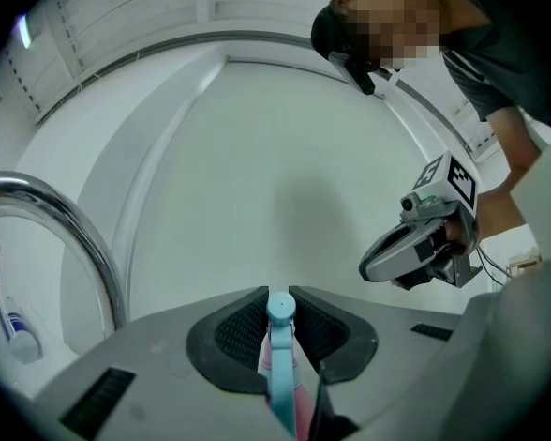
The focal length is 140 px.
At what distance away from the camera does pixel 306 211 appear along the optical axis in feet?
1.291

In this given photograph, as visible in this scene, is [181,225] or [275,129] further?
[275,129]

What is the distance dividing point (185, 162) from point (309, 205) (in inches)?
16.41

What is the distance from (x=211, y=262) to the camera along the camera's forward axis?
12.54 inches

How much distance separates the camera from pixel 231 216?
36.2 cm

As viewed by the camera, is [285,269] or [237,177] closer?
[285,269]

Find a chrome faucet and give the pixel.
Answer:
(62, 226)

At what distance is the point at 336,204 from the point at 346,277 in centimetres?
21.6

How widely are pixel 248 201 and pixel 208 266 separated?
197 millimetres

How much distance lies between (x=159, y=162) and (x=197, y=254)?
349 millimetres

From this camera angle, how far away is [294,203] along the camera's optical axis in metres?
0.396

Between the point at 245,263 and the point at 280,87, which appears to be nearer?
the point at 245,263

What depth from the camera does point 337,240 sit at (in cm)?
37.8

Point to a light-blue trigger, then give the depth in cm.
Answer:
[279, 309], 8.8 cm

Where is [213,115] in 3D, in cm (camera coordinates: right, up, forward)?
(-25.9, 43.5, 48.1)

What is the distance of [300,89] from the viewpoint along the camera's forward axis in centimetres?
64.9

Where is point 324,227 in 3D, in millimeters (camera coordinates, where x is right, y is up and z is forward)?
(138, -20, 386)

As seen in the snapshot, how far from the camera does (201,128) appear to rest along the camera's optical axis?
45.1 centimetres

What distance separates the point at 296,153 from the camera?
0.458 m
